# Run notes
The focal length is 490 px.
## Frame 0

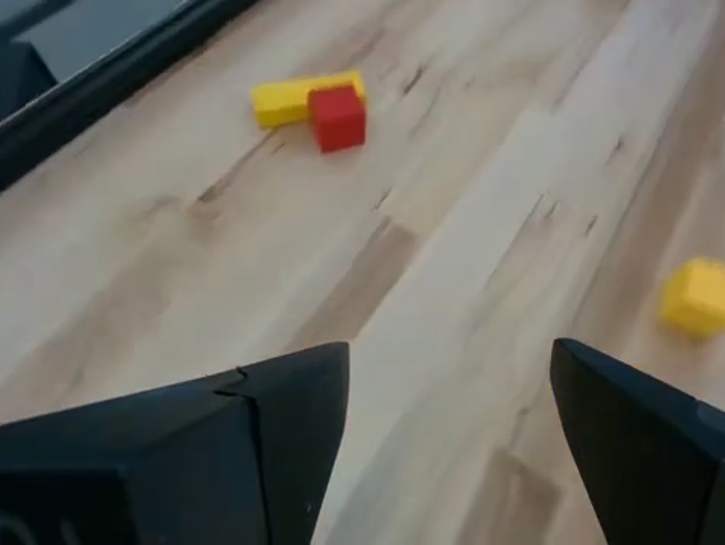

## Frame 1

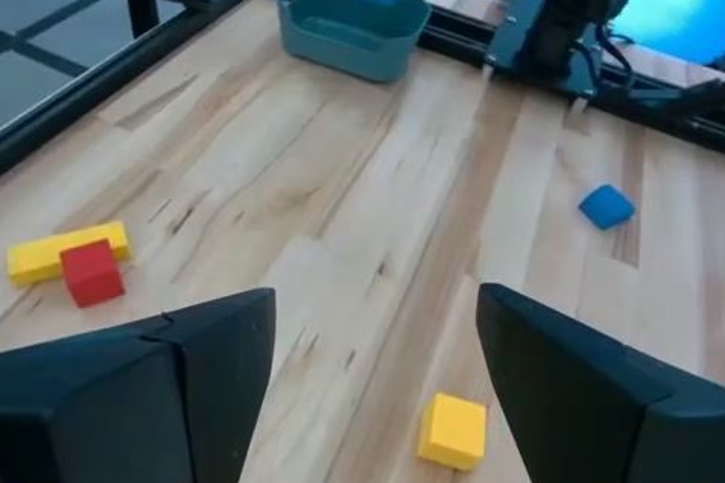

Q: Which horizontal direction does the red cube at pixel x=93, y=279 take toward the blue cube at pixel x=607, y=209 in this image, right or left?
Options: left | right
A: right
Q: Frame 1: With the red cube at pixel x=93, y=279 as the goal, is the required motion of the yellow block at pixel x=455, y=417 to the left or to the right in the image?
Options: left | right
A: left
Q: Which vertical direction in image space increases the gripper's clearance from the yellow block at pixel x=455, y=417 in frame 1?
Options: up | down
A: up
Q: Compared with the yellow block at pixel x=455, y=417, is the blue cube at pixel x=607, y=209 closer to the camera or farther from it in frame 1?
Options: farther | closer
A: farther
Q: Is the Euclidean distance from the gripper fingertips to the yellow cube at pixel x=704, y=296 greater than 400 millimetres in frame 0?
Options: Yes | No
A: No
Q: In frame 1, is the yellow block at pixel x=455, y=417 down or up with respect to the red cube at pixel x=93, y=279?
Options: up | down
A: down
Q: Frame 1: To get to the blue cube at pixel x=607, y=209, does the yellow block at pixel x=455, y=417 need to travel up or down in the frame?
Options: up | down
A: up
